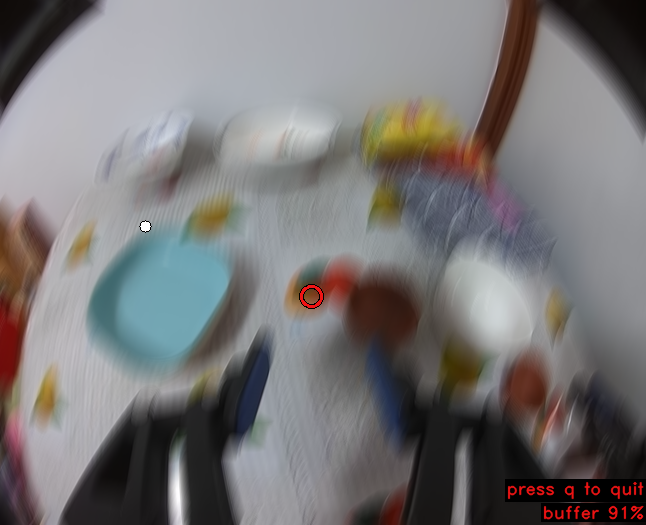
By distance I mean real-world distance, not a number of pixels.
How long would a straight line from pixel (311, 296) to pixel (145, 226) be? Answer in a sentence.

Measured point to point, pixel (311, 296) and pixel (145, 226) are 26.1 centimeters apart.

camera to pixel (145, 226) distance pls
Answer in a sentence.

Seen from the camera, pixel (145, 226) lies at a depth of 28.7 centimeters.

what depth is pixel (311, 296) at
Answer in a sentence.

The z-distance from the camera to pixel (311, 296) is 24.9 centimeters.

